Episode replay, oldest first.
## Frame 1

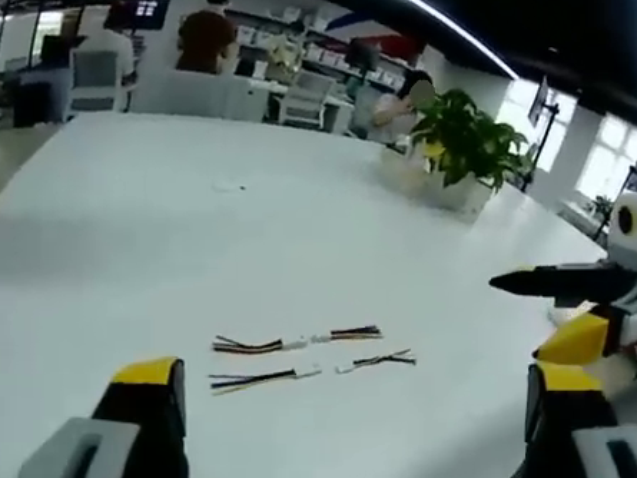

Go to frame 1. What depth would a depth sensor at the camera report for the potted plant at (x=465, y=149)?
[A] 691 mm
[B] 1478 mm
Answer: A
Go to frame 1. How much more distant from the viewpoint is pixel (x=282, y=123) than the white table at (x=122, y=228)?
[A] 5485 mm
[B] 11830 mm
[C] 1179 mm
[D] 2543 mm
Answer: D
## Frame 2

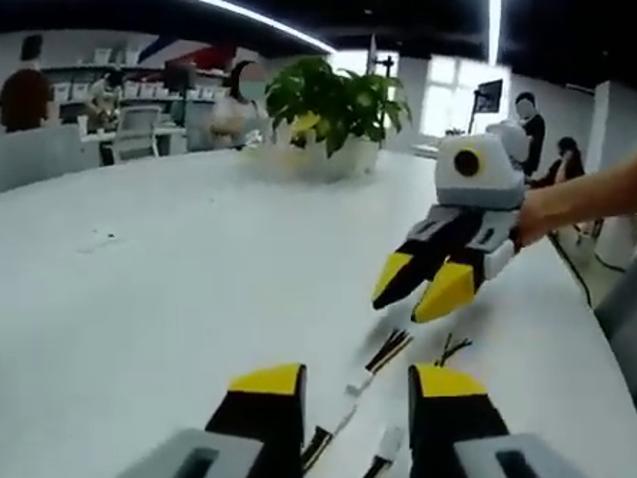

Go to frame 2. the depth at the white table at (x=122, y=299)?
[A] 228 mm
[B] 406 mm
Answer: A
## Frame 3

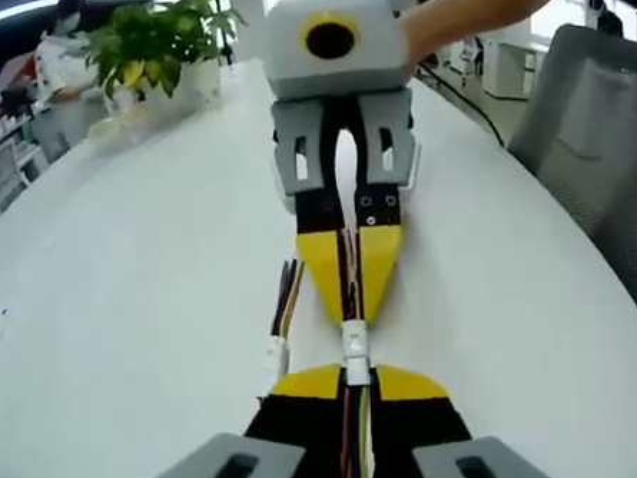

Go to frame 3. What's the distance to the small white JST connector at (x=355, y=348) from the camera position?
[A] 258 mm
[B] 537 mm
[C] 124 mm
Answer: C
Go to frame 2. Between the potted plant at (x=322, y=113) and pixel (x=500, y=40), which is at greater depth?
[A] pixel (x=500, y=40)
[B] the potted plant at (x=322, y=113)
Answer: A
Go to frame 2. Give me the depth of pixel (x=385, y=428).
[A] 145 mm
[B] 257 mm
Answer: A
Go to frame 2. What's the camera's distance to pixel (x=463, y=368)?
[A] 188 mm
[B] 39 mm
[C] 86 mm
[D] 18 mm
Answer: A
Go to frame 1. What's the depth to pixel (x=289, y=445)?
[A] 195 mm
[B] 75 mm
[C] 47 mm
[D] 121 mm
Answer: A
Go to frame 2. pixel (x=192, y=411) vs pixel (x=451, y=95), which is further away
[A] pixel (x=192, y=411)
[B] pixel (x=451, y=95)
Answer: B
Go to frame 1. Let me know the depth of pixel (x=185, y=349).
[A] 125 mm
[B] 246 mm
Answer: B
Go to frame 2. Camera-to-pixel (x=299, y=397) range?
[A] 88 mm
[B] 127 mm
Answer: A
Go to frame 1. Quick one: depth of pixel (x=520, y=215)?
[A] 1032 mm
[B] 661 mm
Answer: A
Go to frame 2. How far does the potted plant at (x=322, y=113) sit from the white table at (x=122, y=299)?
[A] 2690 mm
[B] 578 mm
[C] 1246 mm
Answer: B
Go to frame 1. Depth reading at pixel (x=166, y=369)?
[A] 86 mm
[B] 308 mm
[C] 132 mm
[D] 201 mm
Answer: A
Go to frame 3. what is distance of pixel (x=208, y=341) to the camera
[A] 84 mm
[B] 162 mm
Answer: B
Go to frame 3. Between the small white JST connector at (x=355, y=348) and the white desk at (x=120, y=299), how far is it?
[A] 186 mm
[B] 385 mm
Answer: A
